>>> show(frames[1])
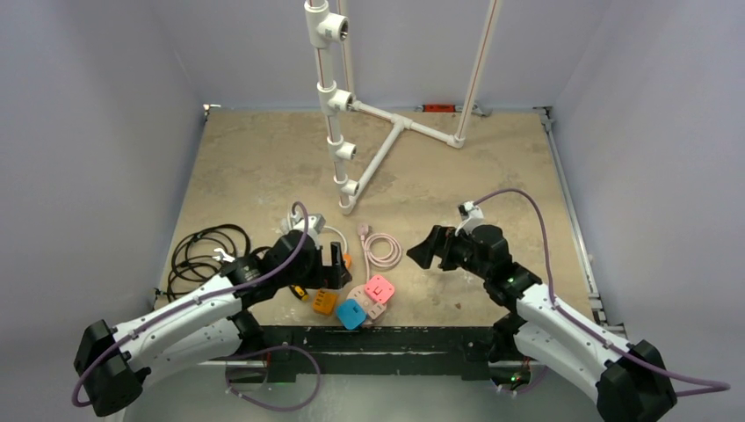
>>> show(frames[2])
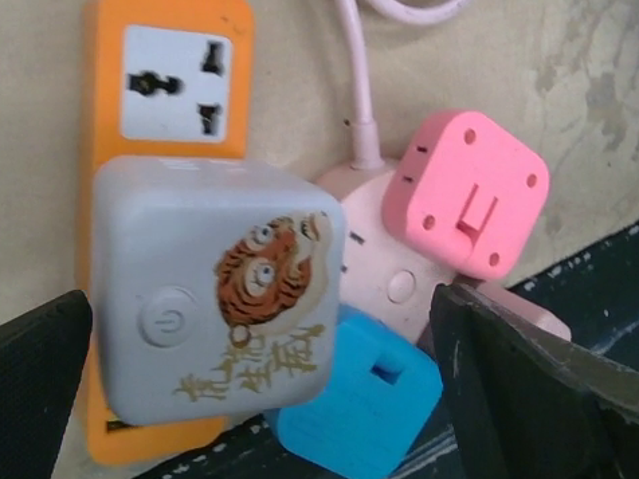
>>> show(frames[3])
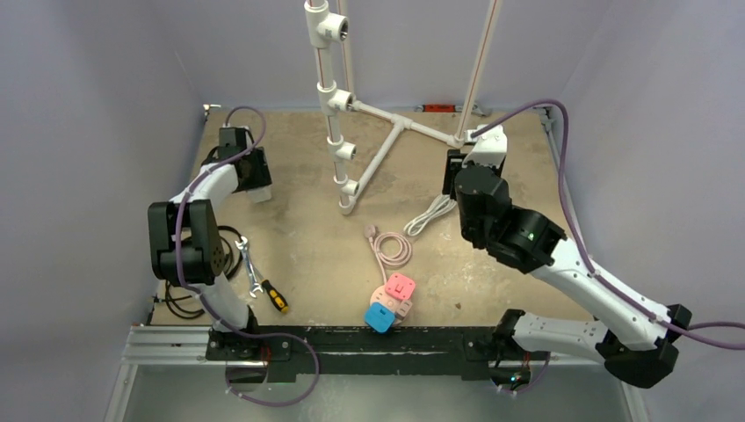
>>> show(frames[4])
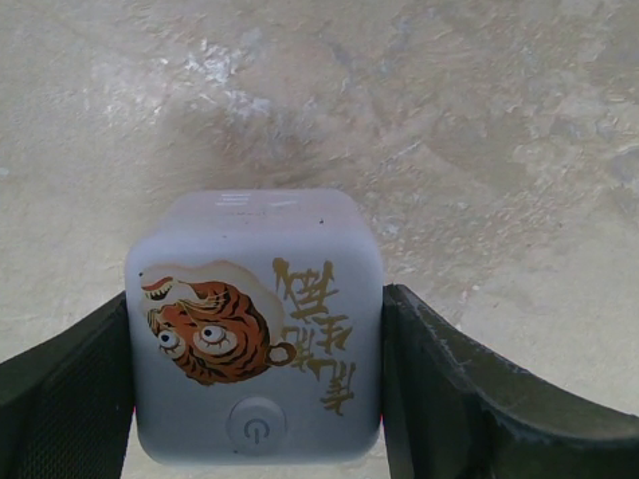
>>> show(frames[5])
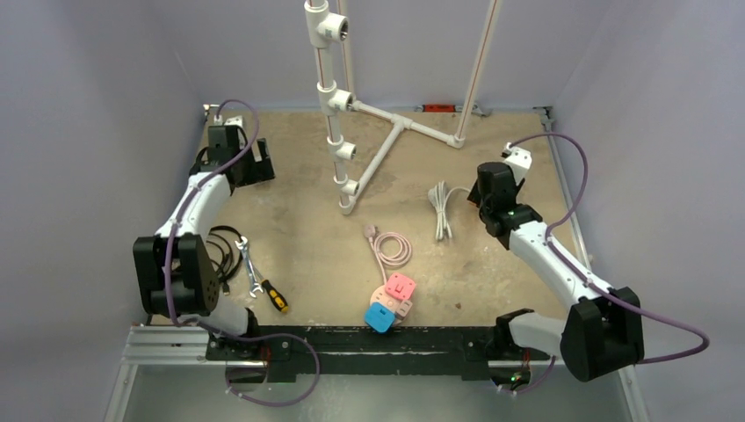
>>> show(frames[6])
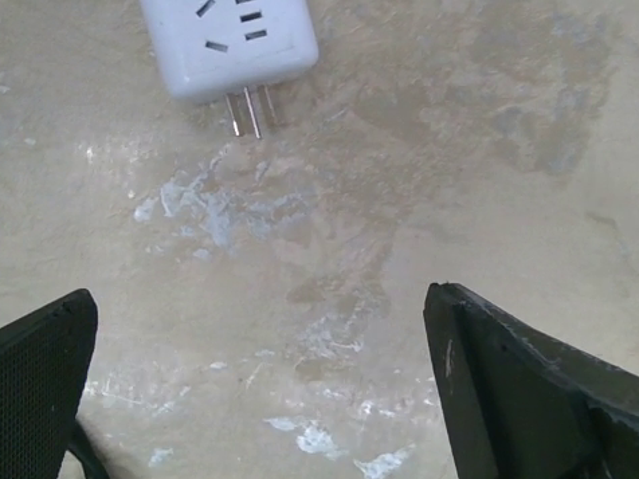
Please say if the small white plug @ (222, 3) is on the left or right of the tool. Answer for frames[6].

left

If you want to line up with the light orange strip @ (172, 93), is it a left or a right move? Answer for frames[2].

left

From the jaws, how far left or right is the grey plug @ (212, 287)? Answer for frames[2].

11 mm left

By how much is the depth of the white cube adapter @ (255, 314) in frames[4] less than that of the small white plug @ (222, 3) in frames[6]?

78 mm

